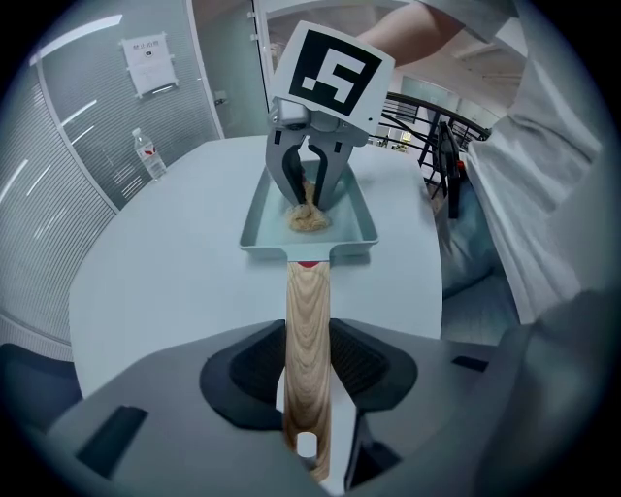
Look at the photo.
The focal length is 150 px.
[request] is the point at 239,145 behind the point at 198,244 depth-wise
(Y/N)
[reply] Y
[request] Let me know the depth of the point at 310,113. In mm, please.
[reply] 105 millimetres
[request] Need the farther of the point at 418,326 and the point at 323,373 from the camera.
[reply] the point at 418,326
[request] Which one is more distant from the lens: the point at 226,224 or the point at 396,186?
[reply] the point at 396,186
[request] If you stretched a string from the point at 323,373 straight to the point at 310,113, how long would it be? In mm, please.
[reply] 210 millimetres
